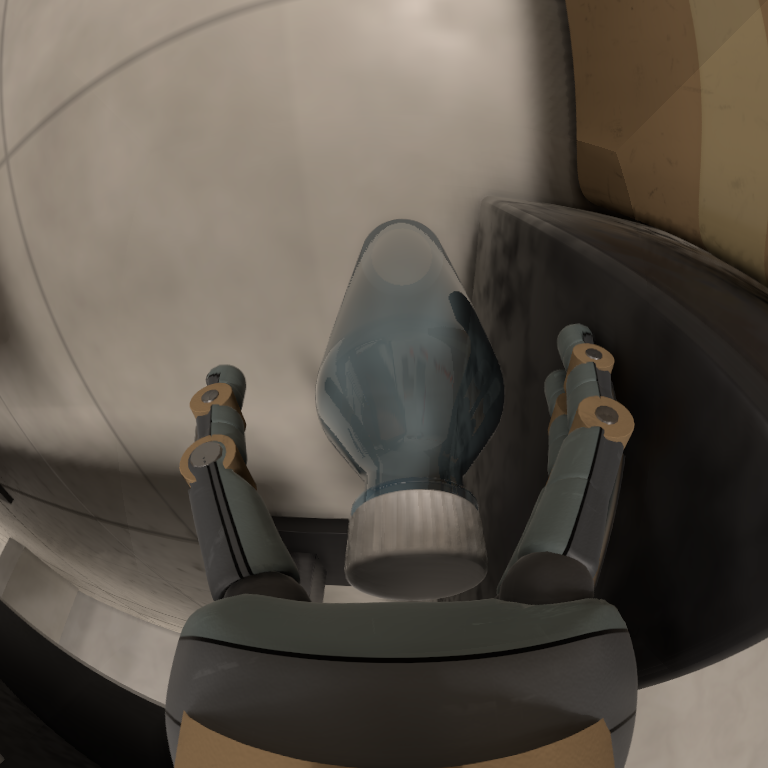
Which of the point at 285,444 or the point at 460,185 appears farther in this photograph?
the point at 285,444

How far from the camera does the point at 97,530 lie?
727 mm

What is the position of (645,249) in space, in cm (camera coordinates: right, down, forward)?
(12.1, -6.2, 11.8)

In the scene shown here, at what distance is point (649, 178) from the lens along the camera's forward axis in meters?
0.128

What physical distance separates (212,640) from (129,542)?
1084 millimetres

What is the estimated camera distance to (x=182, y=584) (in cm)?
89.6

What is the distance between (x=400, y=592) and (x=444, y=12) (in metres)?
0.348

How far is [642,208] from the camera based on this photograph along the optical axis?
0.484ft

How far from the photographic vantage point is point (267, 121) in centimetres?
20.8

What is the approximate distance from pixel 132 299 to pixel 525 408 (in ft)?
1.286

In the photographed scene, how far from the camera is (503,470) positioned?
20.4cm

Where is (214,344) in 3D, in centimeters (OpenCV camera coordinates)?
(-18.2, -4.2, 33.6)

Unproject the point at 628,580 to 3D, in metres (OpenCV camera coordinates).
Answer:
(0.072, 0.058, 0.071)

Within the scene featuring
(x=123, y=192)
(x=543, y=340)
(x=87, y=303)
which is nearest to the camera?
(x=543, y=340)

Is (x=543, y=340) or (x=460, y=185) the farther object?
(x=460, y=185)

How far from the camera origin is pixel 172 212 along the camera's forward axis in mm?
250

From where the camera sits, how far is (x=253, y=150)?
0.223 m

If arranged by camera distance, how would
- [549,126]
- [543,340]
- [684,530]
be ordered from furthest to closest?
[549,126], [543,340], [684,530]

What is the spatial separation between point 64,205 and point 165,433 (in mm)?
339

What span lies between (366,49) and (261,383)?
34.2cm

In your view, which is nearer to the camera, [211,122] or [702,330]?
[702,330]

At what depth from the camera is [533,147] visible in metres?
0.214

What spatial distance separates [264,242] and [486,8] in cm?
28.2
